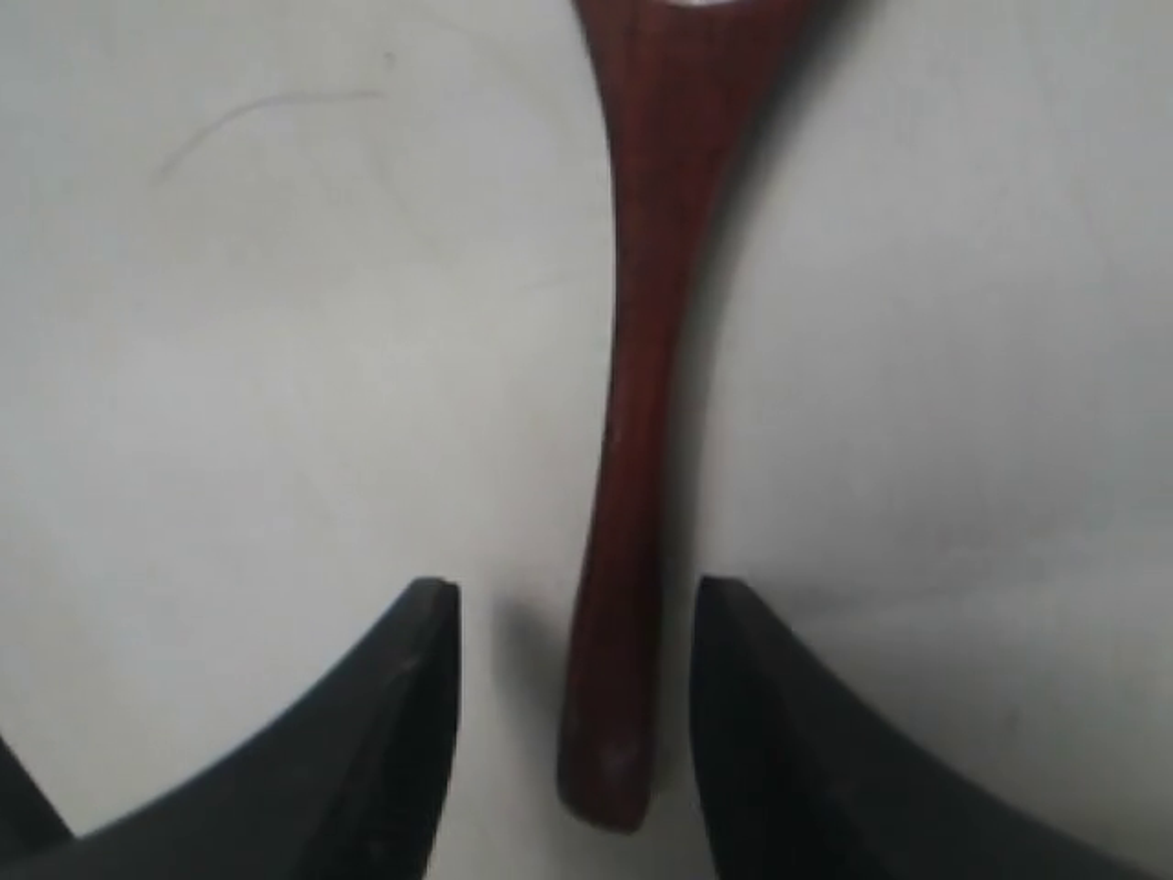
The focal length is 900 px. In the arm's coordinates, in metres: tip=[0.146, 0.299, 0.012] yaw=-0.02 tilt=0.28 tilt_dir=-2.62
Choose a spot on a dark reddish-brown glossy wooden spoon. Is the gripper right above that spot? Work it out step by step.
Dark reddish-brown glossy wooden spoon: at (686, 68)
Going straight down, the gripper lands at: (597, 591)
Offset right in the image ≈ 0.008 m
Offset up in the image ≈ 0.071 m
Image right, in the arm's axes = (cos(yaw), sin(yaw)) = (cos(-0.02), sin(-0.02)) = (1.000, -0.020)
Image up, in the arm's axes = (-sin(yaw), cos(yaw)) = (0.020, 1.000)
Move = offset right × image right + offset up × image up = 0.008 × (1.000, -0.020) + 0.071 × (0.020, 1.000) = (0.009, 0.071) m
New position = tip + move = (0.146, 0.299) + (0.009, 0.071) = (0.155, 0.370) m
Length of the move = √(0.009² + 0.071²) = 0.072 m
Lined up (within 0.02 m)? 0.072 ≥ 0.02, so no
